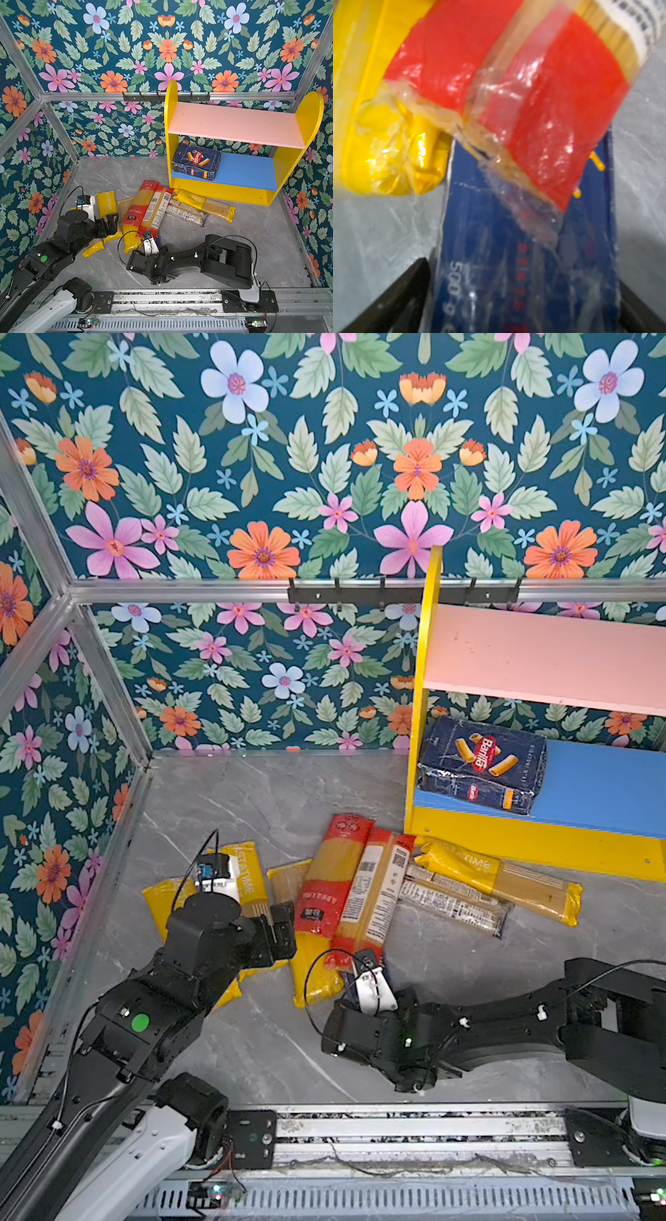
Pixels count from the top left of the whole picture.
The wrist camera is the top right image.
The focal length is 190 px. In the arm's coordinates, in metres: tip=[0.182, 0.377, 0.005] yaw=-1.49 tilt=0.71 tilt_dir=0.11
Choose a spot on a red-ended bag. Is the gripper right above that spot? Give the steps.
Red-ended bag: at (530, 86)
Where the gripper would land: (503, 265)
Error right in the picture ≈ 0.011 m
Error up in the picture ≈ 0.060 m
Picture right, in the arm's axes = (cos(yaw), sin(yaw)) = (cos(-1.49), sin(-1.49)) = (0.081, -0.997)
Picture up, in the arm's axes = (-sin(yaw), cos(yaw)) = (0.997, 0.081)
Move = error right * picture right + error up * picture up = 0.011 * (0.081, -0.997) + 0.060 * (0.997, 0.081) = (0.061, -0.006) m
Target = tip + move = (0.182, 0.377) + (0.061, -0.006) = (0.243, 0.371) m
Length of the move = sqrt(0.061^2 + (-0.006)^2) = 0.061 m
Lined up (within 0.02 m)? 0.061 >= 0.02, so no
